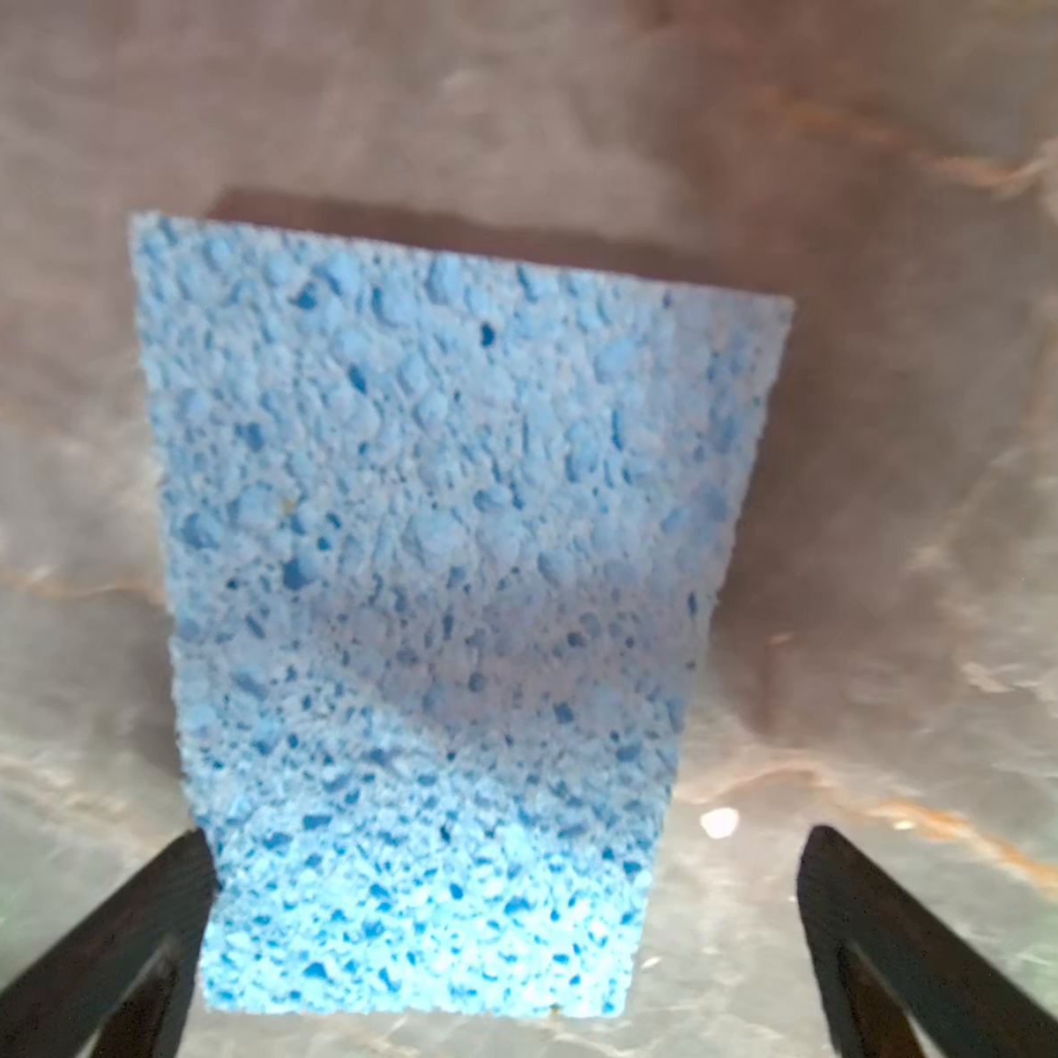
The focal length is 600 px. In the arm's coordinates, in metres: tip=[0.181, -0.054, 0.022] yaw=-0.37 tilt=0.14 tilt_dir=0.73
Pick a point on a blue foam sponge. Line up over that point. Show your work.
Blue foam sponge: pixel (455, 443)
Where the gripper would land: (505, 855)
Gap right in the image ≈ -0.006 m
Gap up in the image ≈ 0.063 m
Image right, in the arm's axes = (cos(yaw), sin(yaw)) = (cos(-0.37), sin(-0.37)) = (0.932, -0.362)
Image up, in the arm's axes = (-sin(yaw), cos(yaw)) = (0.362, 0.932)
Move = gap right × image right + gap up × image up = -0.006 × (0.932, -0.362) + 0.063 × (0.362, 0.932) = (0.017, 0.061) m
New position = tip + move = (0.181, -0.054) + (0.017, 0.061) = (0.198, 0.007) m
Length of the move = √(0.017² + 0.061²) = 0.063 m
Lined up before moving (within 0.02 m)? 0.063 ≥ 0.02, so no
